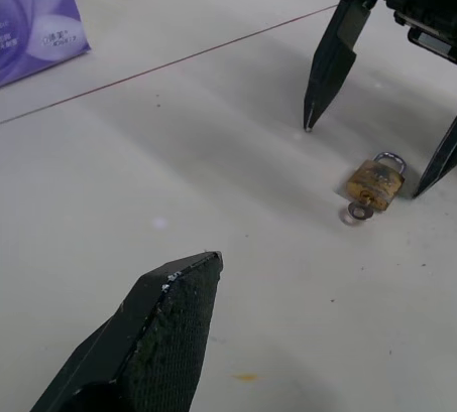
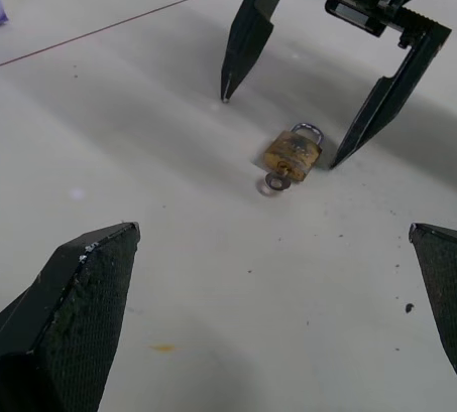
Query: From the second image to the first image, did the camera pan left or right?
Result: left
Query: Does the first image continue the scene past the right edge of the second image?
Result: no
